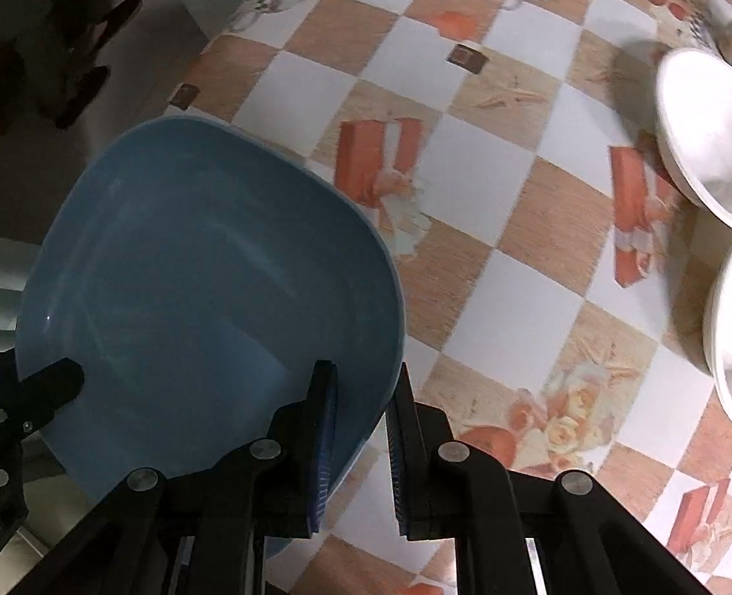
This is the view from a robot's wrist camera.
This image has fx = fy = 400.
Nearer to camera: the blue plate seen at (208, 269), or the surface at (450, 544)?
The blue plate seen at (208, 269)
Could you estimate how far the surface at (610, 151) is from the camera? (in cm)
Around 21.1 cm
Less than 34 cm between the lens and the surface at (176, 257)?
Yes
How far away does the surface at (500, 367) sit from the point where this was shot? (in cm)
Around 21.2 cm
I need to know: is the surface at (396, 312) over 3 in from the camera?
Yes
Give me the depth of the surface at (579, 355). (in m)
Around 0.207 m
